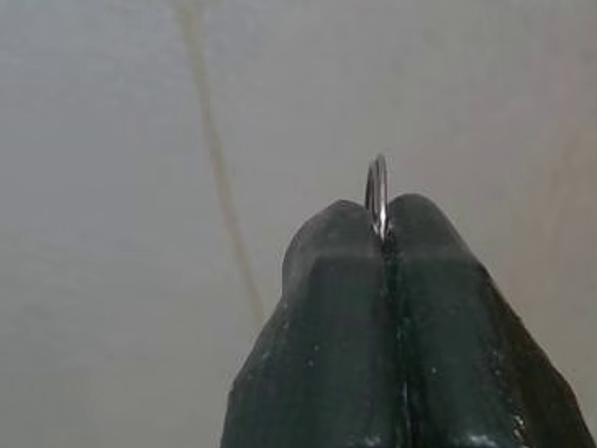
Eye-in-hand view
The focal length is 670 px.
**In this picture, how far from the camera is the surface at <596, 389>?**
0.551 meters.

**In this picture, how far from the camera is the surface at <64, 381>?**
0.579 meters.

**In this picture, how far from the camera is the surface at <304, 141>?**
0.430 meters.

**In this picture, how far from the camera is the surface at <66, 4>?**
0.386 meters.

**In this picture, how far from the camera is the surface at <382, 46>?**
0.390 meters.

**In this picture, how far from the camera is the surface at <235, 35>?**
0.391 meters.

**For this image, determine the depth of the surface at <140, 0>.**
0.382 meters.

